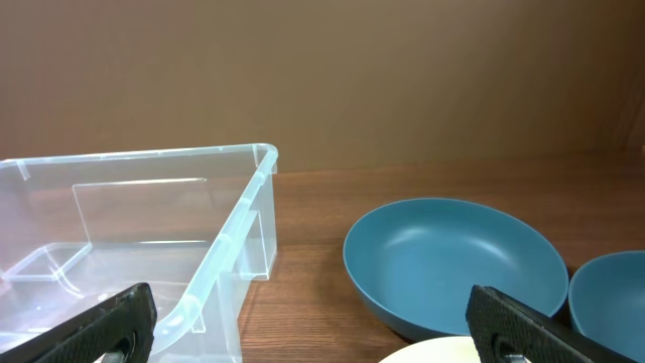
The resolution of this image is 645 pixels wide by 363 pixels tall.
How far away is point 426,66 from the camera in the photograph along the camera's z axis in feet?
1.80

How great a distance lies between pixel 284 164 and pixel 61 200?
13.78 inches

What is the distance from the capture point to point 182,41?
541 mm

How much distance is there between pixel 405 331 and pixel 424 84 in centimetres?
42.9

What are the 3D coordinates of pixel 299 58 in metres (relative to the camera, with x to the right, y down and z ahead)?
(-0.033, -0.204, 0.550)

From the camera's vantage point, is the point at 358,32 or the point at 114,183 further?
the point at 358,32

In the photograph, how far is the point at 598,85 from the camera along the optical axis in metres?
0.56

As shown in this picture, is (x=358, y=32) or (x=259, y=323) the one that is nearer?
(x=259, y=323)

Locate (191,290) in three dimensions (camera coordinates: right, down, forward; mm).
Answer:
(-71, 61, 181)

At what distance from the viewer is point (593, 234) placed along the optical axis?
39.6 centimetres

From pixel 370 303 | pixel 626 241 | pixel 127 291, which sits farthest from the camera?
pixel 626 241

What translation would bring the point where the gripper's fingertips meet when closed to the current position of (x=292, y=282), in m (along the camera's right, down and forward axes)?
(-0.030, 0.081, 0.274)

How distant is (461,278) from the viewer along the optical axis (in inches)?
13.65

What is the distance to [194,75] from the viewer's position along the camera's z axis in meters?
0.57

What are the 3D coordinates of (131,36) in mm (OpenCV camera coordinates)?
(-314, -239, 541)

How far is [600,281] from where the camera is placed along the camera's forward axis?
29.2 cm

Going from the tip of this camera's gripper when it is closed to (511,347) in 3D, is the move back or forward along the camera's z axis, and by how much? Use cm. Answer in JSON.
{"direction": "back", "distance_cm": 1.7}

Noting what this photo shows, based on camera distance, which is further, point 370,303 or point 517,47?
point 517,47

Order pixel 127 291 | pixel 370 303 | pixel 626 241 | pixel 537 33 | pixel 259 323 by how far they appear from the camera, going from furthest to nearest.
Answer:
pixel 537 33, pixel 626 241, pixel 259 323, pixel 370 303, pixel 127 291

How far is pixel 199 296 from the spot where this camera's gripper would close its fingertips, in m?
0.11

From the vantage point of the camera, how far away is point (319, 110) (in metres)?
0.59

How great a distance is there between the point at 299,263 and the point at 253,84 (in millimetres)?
334

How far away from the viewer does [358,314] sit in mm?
322

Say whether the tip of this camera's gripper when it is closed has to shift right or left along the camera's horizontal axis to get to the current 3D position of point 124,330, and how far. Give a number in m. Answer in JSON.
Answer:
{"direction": "left", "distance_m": 0.047}

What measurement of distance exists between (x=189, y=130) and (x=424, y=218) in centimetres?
45.1

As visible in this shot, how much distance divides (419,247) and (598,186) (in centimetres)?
33.2

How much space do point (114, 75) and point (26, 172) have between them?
231mm
